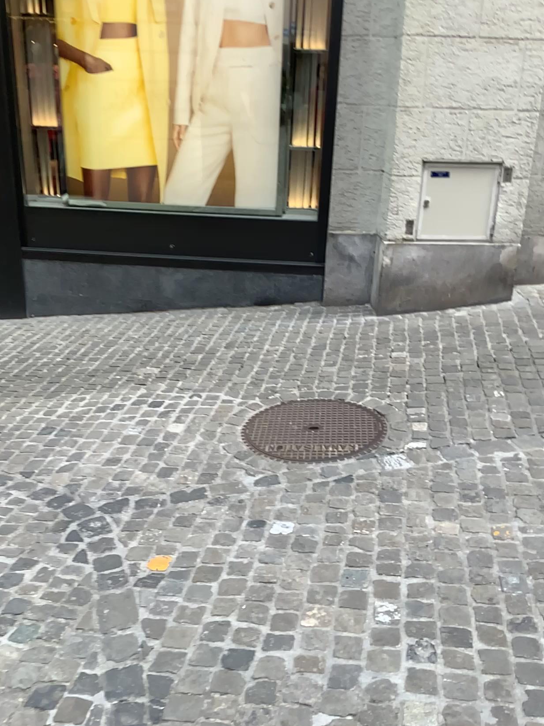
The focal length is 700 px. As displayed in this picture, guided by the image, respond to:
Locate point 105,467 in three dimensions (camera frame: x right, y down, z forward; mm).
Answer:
(-775, 489, 3256)

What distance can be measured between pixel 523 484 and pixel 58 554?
1.84 meters

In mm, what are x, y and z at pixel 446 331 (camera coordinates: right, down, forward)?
(1132, -200, 4569)

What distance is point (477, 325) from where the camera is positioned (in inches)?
181

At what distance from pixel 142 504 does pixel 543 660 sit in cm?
164

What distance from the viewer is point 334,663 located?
6.48 ft

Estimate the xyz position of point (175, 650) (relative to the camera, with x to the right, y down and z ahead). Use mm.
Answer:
(-287, 853, 2074)

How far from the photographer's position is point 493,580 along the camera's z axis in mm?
2279

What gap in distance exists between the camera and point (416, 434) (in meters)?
3.36

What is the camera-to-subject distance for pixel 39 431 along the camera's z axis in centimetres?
369

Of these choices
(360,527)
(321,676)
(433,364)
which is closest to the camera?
(321,676)

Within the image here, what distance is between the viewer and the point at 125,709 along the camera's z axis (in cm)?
186

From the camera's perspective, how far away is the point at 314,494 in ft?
9.56

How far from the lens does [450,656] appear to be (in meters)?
1.96

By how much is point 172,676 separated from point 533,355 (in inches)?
115

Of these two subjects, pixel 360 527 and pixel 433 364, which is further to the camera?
pixel 433 364

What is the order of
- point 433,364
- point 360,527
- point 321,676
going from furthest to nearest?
point 433,364 > point 360,527 > point 321,676

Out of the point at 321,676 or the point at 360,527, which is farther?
the point at 360,527

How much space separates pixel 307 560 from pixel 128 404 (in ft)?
5.89

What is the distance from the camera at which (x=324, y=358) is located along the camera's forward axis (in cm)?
439

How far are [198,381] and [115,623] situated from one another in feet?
6.94

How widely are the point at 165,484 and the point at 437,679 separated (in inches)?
60.2
